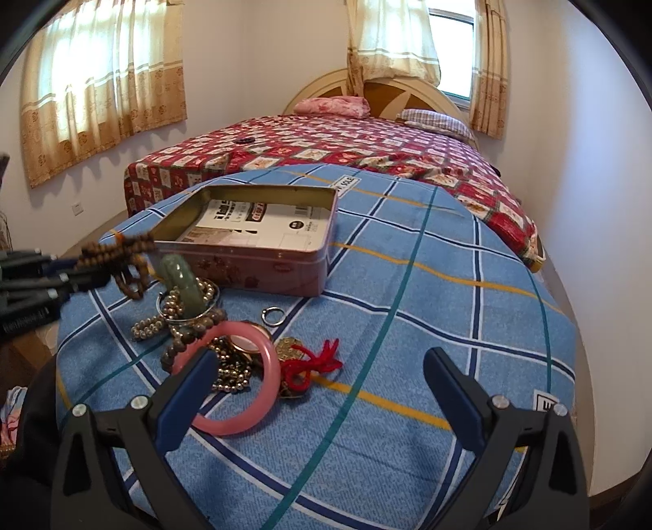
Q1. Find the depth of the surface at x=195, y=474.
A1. Close to 0.095 metres.

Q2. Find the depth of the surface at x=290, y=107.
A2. Approximately 2.196 metres.

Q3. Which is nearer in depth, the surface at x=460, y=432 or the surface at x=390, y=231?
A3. I'd say the surface at x=460, y=432.

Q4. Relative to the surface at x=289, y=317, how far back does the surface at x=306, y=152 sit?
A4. 0.415 metres.

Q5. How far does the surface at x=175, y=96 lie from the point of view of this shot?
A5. Estimated at 1.454 metres.

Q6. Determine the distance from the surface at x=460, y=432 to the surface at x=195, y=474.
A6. Approximately 0.136 metres.

